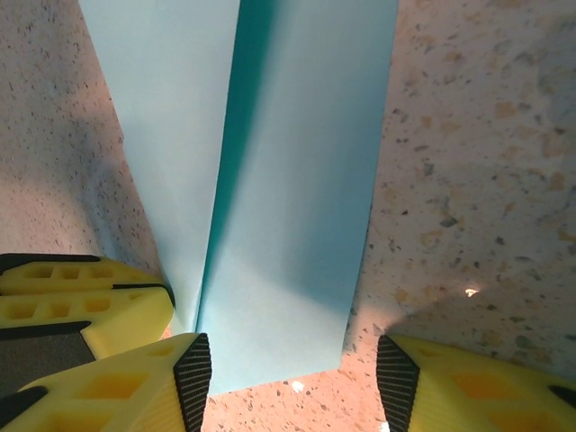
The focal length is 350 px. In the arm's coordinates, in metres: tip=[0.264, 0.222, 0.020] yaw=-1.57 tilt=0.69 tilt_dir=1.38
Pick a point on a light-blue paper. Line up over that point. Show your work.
Light-blue paper: at (286, 222)
Spot straight below the gripper: (325, 324)
Gap right in the image ~ -0.013 m
Gap up in the image ~ 0.029 m
Image right, in the arm's axes = (cos(yaw), sin(yaw)) = (cos(-1.57), sin(-1.57)) = (0.001, -1.000)
Image up, in the arm's axes = (-sin(yaw), cos(yaw)) = (1.000, 0.001)
Move = gap right * image right + gap up * image up = -0.013 * (0.001, -1.000) + 0.029 * (1.000, 0.001) = (0.029, 0.013) m
Goal = tip + move = (0.264, 0.222) + (0.029, 0.013) = (0.293, 0.235) m
Length of the move = sqrt(0.029**2 + 0.013**2) = 0.032 m
Lined up before moving (within 0.02 m)? 0.032 >= 0.02, so no
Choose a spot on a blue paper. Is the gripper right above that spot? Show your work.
Blue paper: at (309, 80)
Spot straight below the gripper: (325, 324)
Gap right in the image ~ -0.005 m
Gap up in the image ~ 0.067 m
Image right, in the arm's axes = (cos(yaw), sin(yaw)) = (cos(-1.57), sin(-1.57)) = (0.001, -1.000)
Image up, in the arm's axes = (-sin(yaw), cos(yaw)) = (1.000, 0.001)
Move = gap right * image right + gap up * image up = -0.005 * (0.001, -1.000) + 0.067 * (1.000, 0.001) = (0.067, 0.005) m
Goal = tip + move = (0.264, 0.222) + (0.067, 0.005) = (0.331, 0.227) m
Length of the move = sqrt(0.067**2 + 0.005**2) = 0.067 m
Lined up (within 0.02 m)? 0.067 >= 0.02, so no
